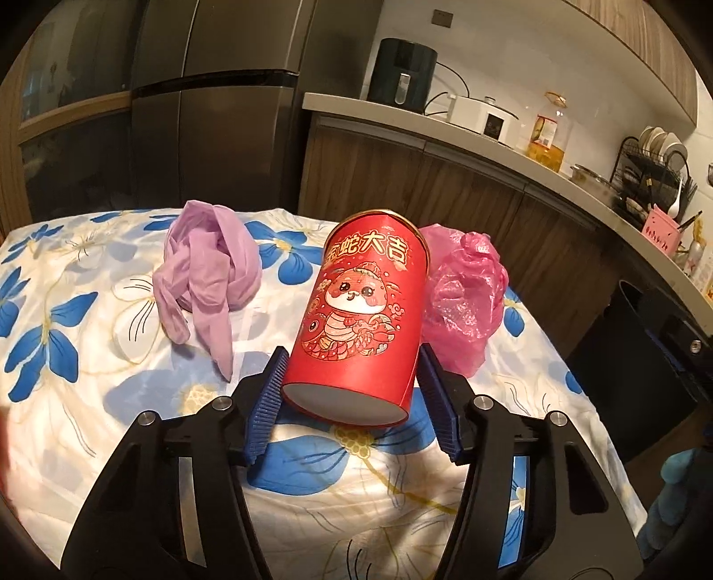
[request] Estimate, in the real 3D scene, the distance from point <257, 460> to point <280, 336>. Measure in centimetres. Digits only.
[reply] 7.6
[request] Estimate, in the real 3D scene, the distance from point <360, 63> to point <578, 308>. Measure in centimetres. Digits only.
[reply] 119.8
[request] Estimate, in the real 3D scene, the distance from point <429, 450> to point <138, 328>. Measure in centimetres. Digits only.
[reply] 17.7
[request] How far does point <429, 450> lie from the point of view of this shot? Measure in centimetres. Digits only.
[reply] 11.1
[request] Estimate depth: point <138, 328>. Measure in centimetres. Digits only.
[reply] 12.6
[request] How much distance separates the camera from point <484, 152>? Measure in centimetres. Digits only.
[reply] 56.0
